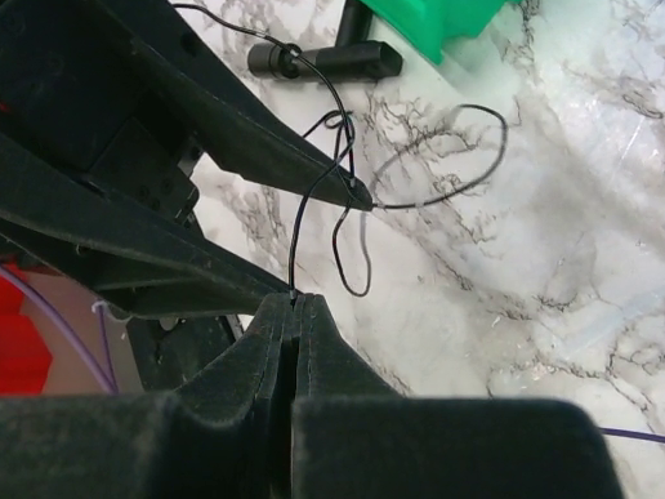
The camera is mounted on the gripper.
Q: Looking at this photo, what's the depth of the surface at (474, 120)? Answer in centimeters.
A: Depth: 29.8 centimeters.
